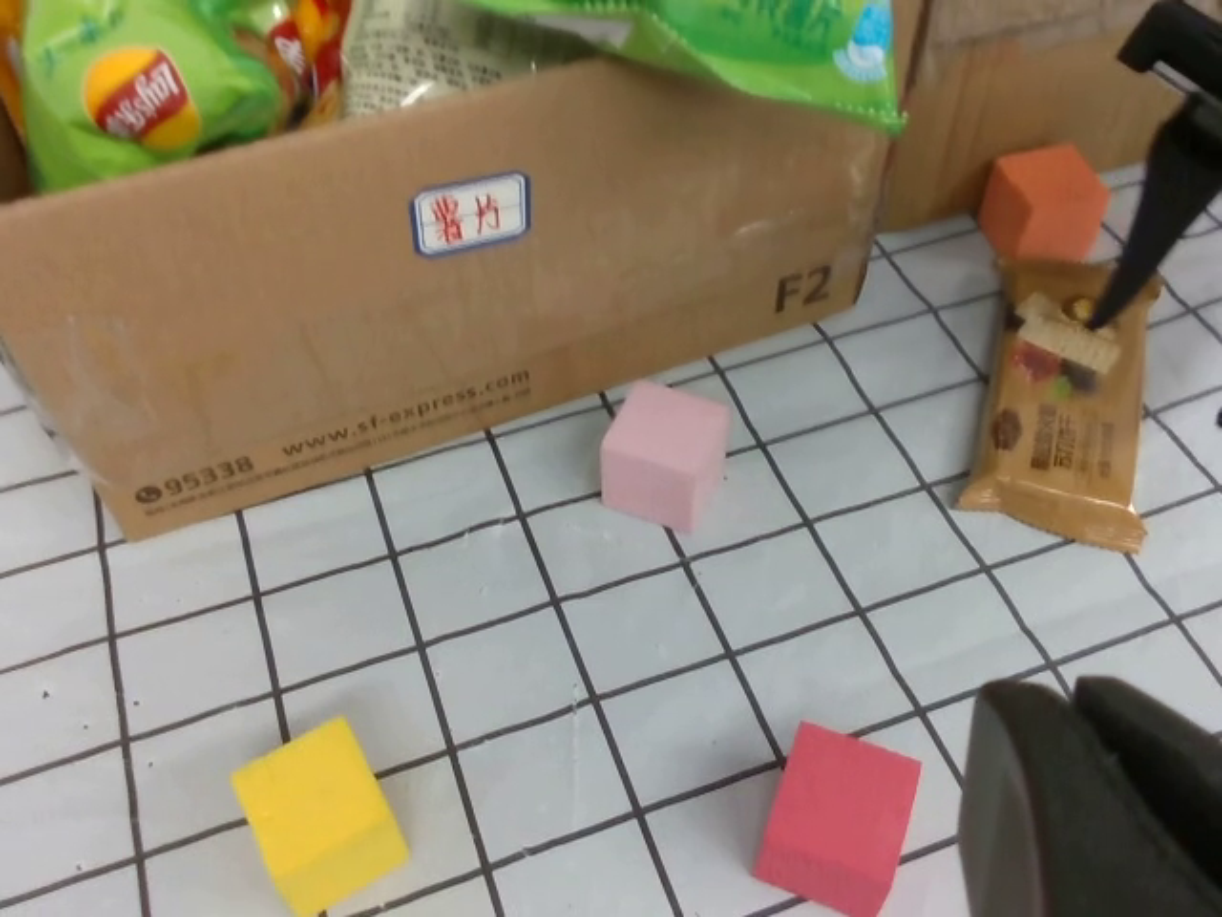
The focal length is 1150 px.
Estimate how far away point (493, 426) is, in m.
0.455
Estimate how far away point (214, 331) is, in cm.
35.7
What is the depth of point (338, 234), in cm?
34.8
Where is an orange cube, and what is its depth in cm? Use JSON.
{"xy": [1041, 201], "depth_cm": 48.2}
